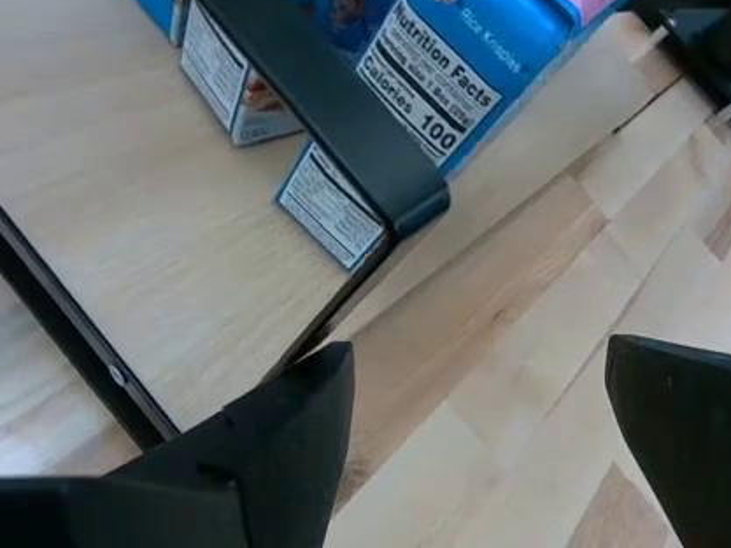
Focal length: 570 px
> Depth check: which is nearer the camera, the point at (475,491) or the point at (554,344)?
the point at (475,491)
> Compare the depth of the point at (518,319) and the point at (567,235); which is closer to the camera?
the point at (518,319)
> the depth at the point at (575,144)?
roughly 13.6 in
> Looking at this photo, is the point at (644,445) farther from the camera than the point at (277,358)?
no
